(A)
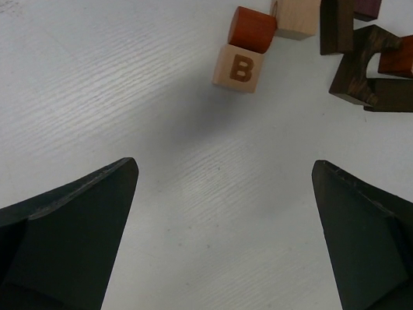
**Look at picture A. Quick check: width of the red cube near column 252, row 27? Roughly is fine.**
3 cm

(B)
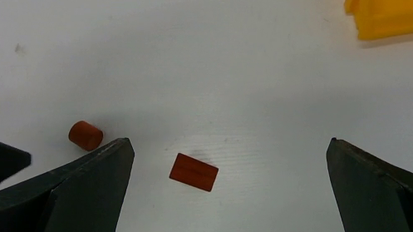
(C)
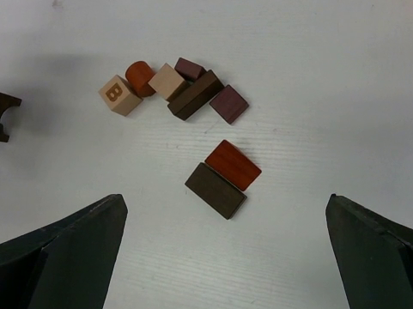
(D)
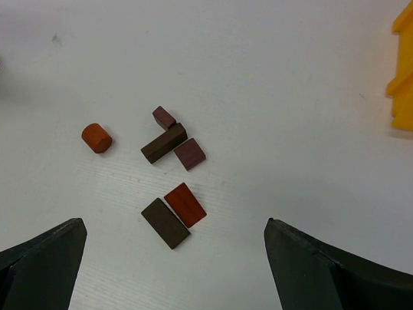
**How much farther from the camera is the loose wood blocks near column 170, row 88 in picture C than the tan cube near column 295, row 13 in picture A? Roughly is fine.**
13 cm

